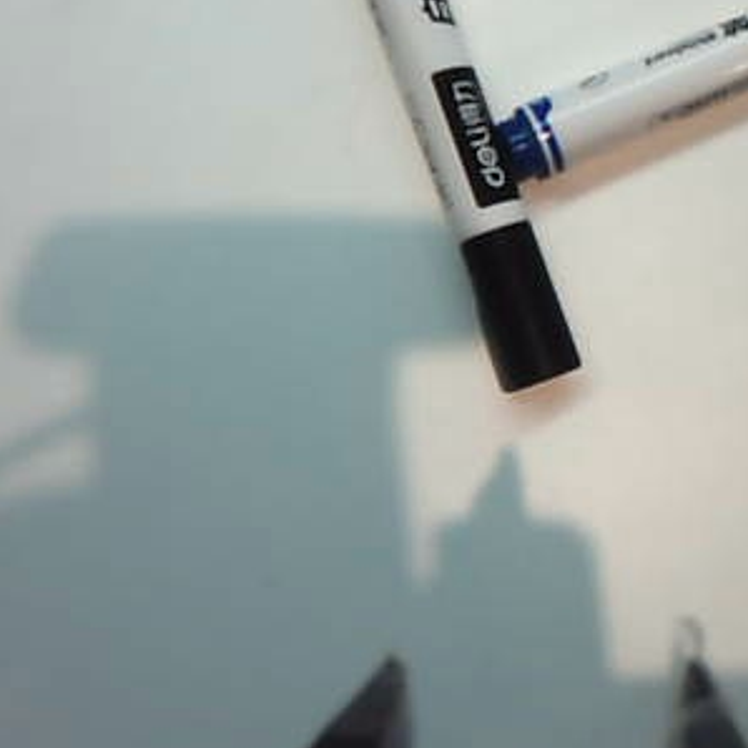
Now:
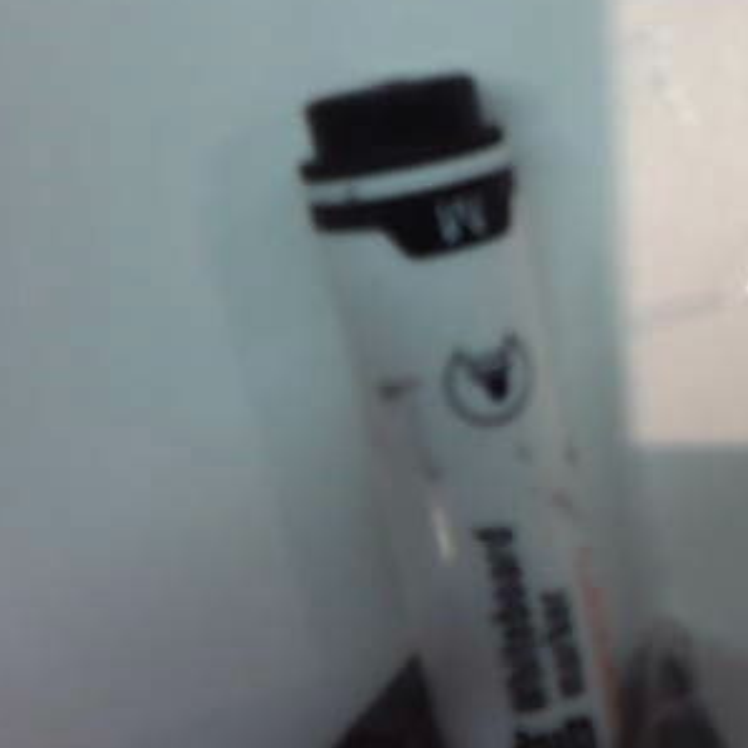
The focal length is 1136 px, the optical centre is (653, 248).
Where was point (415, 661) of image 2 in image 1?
on the gripper
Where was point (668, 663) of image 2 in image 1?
on the gripper
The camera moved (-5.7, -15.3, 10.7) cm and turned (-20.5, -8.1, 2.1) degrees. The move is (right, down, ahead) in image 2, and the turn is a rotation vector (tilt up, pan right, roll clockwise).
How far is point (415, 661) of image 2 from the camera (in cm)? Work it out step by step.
Same point in image 1: it moves with the camera, so can't triangulate
Estimated depth ≈ 9.3 cm
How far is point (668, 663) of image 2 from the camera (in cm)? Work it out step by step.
Same point in image 1: it moves with the camera, so can't triangulate
Estimated depth ≈ 9.4 cm
